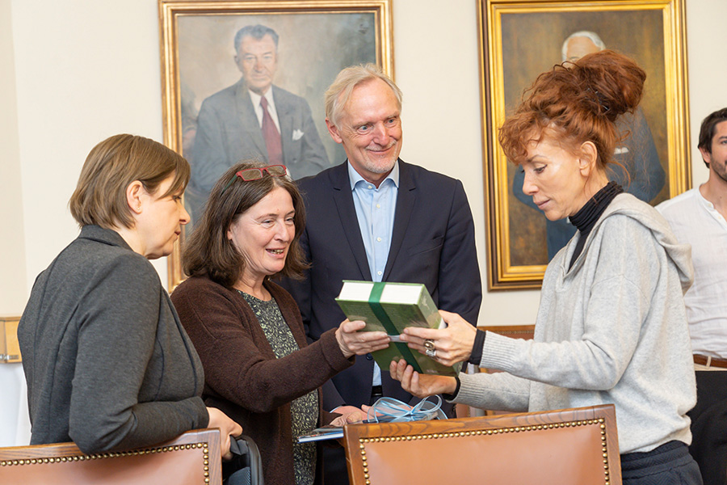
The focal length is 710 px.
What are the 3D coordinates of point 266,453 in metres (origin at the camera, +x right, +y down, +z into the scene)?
(-0.28, 0.60, 2.03)

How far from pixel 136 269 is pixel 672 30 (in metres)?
3.75

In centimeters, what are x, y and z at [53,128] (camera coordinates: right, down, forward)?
(-174, -64, 399)

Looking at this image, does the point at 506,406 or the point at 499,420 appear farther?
the point at 506,406

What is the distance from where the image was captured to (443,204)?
295cm

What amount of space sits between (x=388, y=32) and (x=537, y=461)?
116 inches

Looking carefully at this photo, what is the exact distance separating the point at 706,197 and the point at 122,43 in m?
3.19

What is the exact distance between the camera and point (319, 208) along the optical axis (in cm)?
297

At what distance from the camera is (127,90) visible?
4027 millimetres

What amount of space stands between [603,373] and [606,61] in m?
0.82

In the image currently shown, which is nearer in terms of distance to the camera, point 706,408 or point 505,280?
point 706,408

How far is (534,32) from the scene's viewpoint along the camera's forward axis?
4.13 metres

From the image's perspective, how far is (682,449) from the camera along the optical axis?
1.69 m

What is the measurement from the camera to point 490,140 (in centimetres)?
411

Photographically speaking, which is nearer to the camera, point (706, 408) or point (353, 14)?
point (706, 408)

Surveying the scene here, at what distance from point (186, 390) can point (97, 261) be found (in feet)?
1.21

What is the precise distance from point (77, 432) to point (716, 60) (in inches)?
163

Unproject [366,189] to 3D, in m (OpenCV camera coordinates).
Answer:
(0.01, -0.22, 3.00)

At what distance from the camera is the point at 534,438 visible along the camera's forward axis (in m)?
1.69

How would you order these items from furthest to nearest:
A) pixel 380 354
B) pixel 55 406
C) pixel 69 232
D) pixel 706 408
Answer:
pixel 69 232
pixel 706 408
pixel 380 354
pixel 55 406

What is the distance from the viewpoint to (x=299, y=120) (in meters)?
4.07

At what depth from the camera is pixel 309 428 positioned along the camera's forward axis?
2.22 m

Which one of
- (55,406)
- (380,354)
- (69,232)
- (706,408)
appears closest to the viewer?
(55,406)
